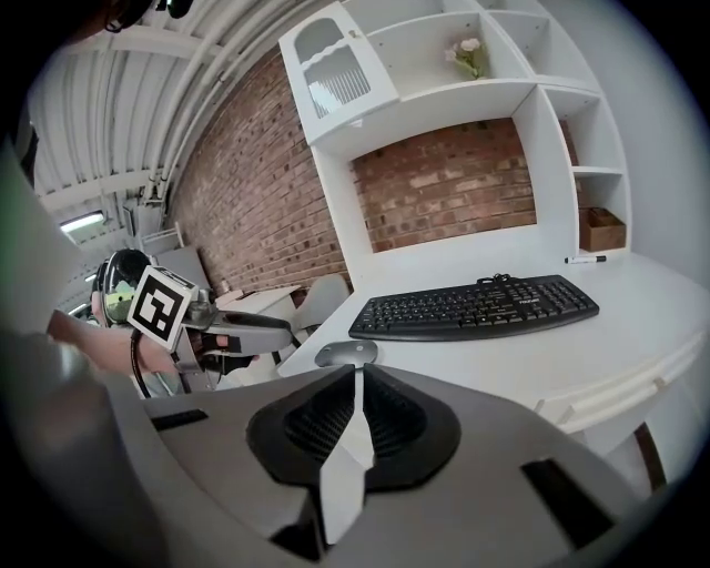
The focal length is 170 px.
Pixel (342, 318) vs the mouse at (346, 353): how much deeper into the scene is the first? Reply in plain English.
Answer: It's 16.6 centimeters deeper.
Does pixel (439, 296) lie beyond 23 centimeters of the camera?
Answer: Yes.
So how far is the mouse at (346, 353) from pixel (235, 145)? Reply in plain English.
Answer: Close to 162.8 centimeters.
